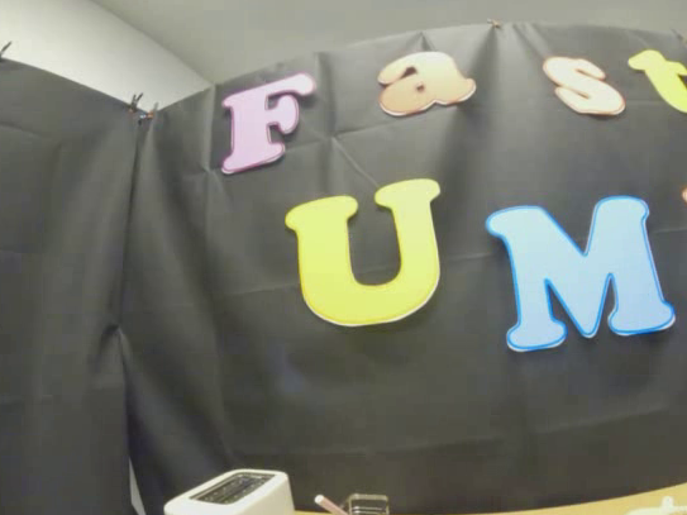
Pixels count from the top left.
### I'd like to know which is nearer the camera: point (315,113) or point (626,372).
Point (626,372)

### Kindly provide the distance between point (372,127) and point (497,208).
399 mm

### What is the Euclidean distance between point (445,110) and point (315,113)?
357 mm

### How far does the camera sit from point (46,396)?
717 mm

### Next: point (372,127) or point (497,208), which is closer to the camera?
Point (497,208)

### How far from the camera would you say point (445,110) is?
957 mm

